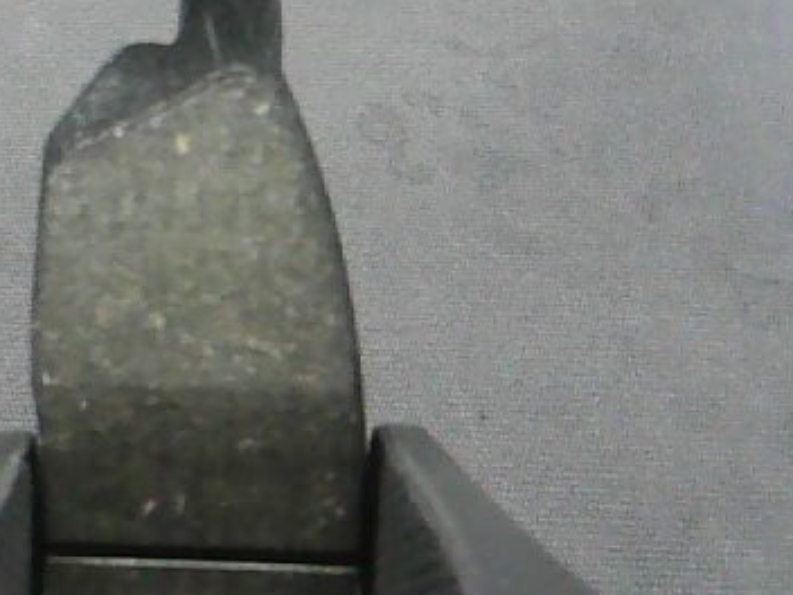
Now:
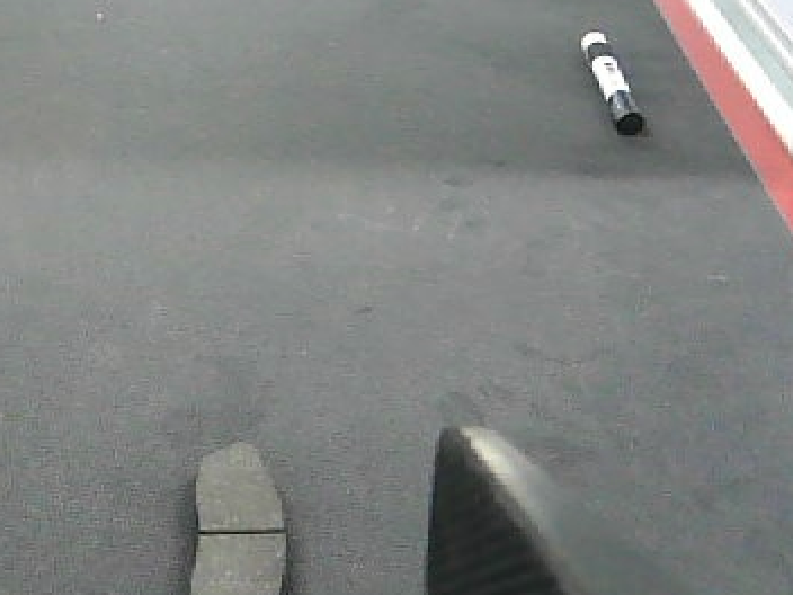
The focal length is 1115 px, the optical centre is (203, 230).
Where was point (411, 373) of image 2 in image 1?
[327, 84]
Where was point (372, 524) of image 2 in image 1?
hidden
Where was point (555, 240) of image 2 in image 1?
out of view
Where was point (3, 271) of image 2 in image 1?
out of view
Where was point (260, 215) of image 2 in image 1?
out of view
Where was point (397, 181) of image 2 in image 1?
out of view
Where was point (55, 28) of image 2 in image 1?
out of view
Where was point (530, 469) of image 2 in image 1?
on the gripper
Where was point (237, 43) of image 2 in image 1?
out of view
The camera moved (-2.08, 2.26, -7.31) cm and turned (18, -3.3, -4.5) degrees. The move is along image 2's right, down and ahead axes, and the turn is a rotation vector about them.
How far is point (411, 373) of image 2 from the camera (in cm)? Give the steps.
In image 1: (327, 84)
Lens distortion: small
With the camera's turn undone = (327, 84) rotated by (-18, 3.3, 4.5) degrees = (392, 451)
Parallax in y = 451 - 373 = 78 px
Pixels from centre = 451 - 230 = 221 px
Depth = (focal length * move down - pixels from centre * move ahead) / parallax = (1115 * 2.26 - 221 * (-7.31)) / 78 = (2519.9 - (-1615.51)) / 78 = 4135.41 / 78 = 53.0 cm
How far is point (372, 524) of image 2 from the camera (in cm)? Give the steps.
In image 1: hidden, so can't triangulate
Depth by eye: about 44.6 cm
